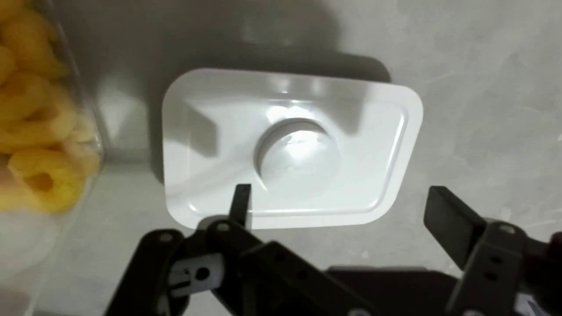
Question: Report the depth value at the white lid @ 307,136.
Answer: About 8.1 inches

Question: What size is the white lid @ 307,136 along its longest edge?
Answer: About 6.9 inches

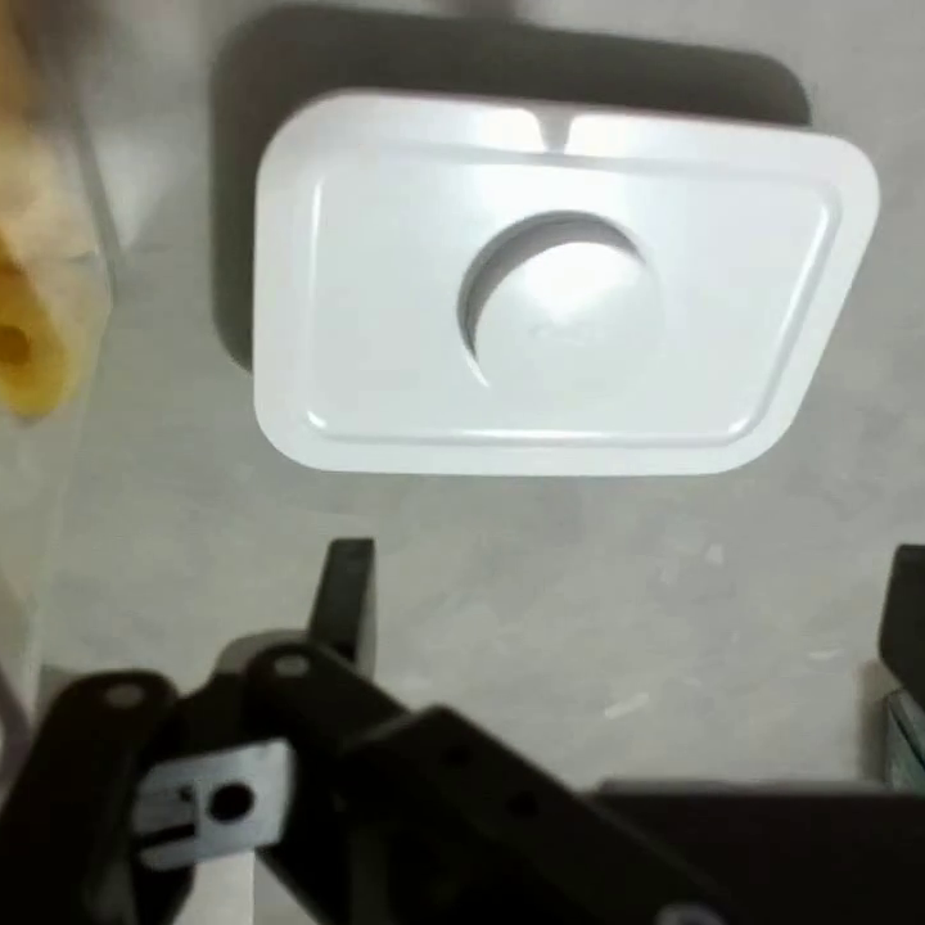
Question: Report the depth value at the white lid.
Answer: About 9.7 inches

